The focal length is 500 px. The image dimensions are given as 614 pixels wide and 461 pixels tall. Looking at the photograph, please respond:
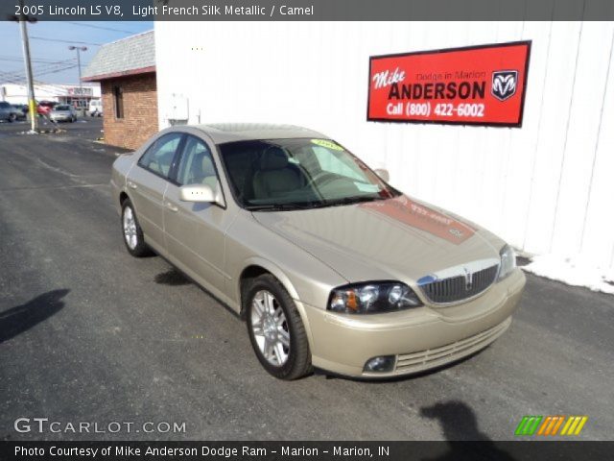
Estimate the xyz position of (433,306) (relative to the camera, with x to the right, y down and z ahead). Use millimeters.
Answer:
(725, 438, 2861)

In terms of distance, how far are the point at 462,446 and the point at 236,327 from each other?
1.97 meters

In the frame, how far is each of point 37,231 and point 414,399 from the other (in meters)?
5.92

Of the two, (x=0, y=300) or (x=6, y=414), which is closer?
(x=6, y=414)

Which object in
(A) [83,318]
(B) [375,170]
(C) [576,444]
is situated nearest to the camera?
(C) [576,444]

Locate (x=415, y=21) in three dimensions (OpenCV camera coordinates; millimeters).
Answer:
(1552, -2975, 7102)

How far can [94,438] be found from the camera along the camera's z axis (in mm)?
2699

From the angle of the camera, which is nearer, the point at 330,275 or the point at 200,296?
the point at 330,275

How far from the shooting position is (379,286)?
280cm

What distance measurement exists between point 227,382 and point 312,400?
0.58 metres

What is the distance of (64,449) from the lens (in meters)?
2.62

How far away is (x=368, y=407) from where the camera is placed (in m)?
3.00

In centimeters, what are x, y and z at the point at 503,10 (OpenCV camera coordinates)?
(241, -271, 612)

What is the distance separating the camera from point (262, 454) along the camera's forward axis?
262 centimetres

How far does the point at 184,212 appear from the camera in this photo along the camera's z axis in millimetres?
4180

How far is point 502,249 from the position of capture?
350cm

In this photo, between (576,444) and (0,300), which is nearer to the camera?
(576,444)

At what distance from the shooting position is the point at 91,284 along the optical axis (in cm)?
493

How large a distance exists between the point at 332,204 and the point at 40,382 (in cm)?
233

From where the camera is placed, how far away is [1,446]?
103 inches

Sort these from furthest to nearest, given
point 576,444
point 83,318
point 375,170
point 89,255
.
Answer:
point 89,255
point 375,170
point 83,318
point 576,444

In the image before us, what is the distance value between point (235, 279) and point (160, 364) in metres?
0.78

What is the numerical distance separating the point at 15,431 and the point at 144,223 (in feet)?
8.87
